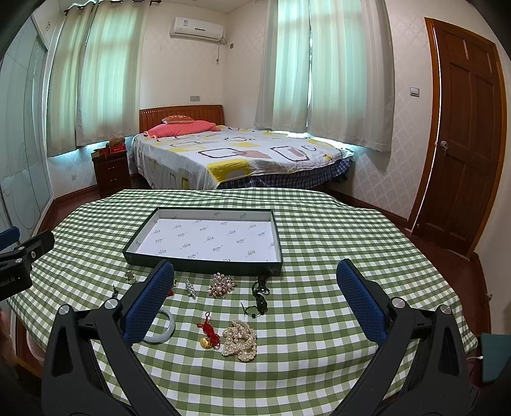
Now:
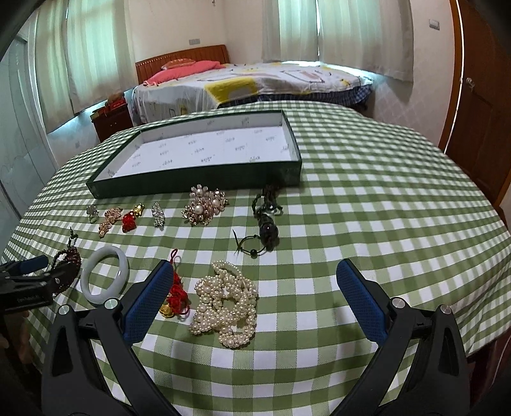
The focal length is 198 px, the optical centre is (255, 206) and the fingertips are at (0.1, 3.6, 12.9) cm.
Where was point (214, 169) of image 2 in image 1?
[228, 264]
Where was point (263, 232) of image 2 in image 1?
[259, 305]
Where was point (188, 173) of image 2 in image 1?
[210, 264]
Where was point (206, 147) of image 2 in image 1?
[214, 236]
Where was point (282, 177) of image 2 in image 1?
[269, 270]
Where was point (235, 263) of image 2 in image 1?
[244, 320]
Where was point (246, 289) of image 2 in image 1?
[251, 333]
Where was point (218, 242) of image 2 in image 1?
[232, 309]
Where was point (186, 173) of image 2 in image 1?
[209, 264]
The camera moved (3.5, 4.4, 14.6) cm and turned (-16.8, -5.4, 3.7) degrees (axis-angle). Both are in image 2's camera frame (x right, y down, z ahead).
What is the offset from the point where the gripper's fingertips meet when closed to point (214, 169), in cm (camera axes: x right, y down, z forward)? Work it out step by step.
Match in image 1: (228, 264)
Lens distortion: too large to triangulate
Depth ≈ 22.0 cm
Right of the camera ≈ -4.7 cm
Down from the camera ≈ -4.2 cm
Offset = (right, down, depth) − fingertips = (-4.7, -4.2, 22.0) − (0.1, 3.6, 12.9) = (-4.8, -7.8, 9.1) cm
Between the fingers? no
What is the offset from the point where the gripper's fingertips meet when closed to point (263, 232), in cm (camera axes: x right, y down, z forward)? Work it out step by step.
Match in image 1: (259, 305)
Lens distortion: small
Corrected for the turn = (259, 305) rotated by (16.8, 5.4, -3.7) degrees = (281, 240)
Parallax in x = 281 − 263 = 18 px
Pixels from centre = 281 − 255 = 26 px
Depth = (focal length × move right − pixels from centre × move ahead) / parallax = (198 × 3.5 − 26 × 14.6) / 18 = (693 − 379.6) / 18 = 313.4 / 18 = 17.4 cm
Right of the camera = (x − centre x) × depth / focal length = (263 − 255) × 17.4 / 198 = 0.7 cm
Down from the camera = (y − centre y) × depth / focal length = (232 − 206) × 17.4 / 198 = 2.3 cm
Offset = (right, down, depth) − fingertips = (0.7, 2.3, 17.4) − (0.1, 3.6, 12.9) = (0.6, -1.3, 4.5) cm
Between the fingers? no
